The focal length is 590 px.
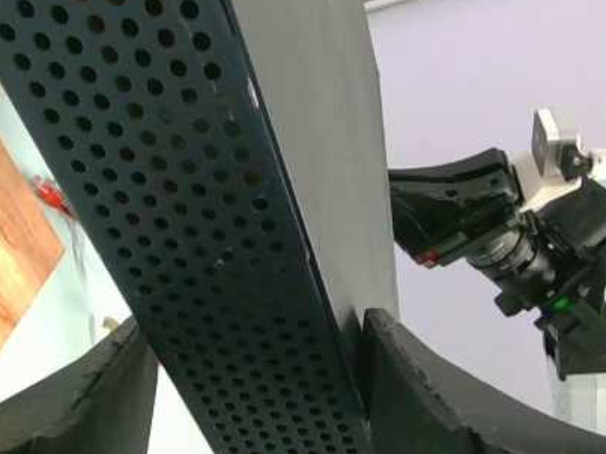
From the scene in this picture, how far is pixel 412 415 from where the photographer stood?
0.315 feet

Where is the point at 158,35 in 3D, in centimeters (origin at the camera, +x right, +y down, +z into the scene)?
(-2.2, -2.9, 9.0)

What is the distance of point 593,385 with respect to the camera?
523mm

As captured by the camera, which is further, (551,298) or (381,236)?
(551,298)

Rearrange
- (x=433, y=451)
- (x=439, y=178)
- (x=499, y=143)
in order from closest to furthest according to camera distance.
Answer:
1. (x=433, y=451)
2. (x=439, y=178)
3. (x=499, y=143)

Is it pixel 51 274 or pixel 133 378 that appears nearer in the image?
pixel 133 378

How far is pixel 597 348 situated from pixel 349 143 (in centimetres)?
42.5

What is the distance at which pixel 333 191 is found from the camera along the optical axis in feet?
0.477

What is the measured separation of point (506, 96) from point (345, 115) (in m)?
0.792

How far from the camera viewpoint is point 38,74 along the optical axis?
9.5 cm

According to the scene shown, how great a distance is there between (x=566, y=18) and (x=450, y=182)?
0.560m

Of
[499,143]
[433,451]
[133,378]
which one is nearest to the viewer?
[433,451]

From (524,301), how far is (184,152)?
19.42 inches

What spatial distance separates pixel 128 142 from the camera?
0.100 metres

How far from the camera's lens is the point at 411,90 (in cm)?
94.3

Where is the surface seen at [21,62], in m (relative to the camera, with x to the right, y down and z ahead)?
(-0.046, -0.027, 0.094)

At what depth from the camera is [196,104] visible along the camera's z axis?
0.315ft

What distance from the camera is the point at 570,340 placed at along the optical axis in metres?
0.524

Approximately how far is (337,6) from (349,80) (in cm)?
2.9

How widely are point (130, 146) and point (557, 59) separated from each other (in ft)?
3.037

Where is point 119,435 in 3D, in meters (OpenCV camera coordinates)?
(-0.033, 0.038, 0.103)

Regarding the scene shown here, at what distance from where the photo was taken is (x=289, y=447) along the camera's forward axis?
0.477ft

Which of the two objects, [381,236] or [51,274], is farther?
[51,274]
